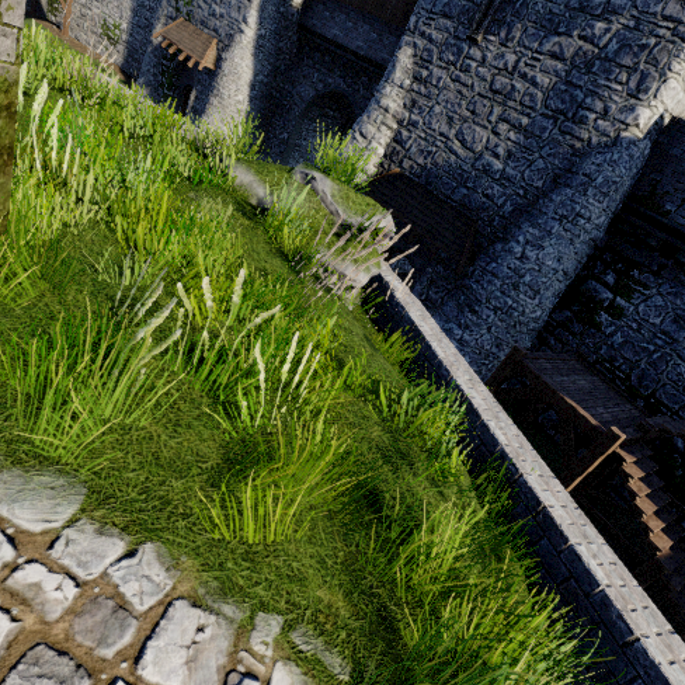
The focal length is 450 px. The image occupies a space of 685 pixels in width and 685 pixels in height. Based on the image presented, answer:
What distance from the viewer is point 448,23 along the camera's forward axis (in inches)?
653

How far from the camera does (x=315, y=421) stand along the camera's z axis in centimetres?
362

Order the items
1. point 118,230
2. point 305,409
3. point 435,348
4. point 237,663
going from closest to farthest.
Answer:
point 237,663 < point 305,409 < point 118,230 < point 435,348

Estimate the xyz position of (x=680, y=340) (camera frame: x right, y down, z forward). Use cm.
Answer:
(1015, -3, 1359)

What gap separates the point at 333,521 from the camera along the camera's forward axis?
2.81m

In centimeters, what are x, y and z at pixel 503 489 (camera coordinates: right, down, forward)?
(161, 148, 445)

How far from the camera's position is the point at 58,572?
6.19ft

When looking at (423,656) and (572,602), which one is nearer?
(423,656)

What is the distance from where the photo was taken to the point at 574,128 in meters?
14.1

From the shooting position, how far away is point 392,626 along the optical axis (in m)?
2.36

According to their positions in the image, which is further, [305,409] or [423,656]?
[305,409]

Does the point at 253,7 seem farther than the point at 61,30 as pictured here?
No

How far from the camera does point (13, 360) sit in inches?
105

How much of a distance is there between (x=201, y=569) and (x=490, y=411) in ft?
12.6

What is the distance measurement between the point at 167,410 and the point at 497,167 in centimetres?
1566

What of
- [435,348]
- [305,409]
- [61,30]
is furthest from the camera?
[61,30]

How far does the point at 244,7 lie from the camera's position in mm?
23995

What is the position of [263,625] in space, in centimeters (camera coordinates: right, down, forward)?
(-38, 135, 207)

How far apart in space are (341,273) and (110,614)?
17.9 feet

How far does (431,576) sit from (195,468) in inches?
60.2

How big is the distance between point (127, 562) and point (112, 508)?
30cm

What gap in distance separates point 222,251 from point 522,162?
1358 centimetres

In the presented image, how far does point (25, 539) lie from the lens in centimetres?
193
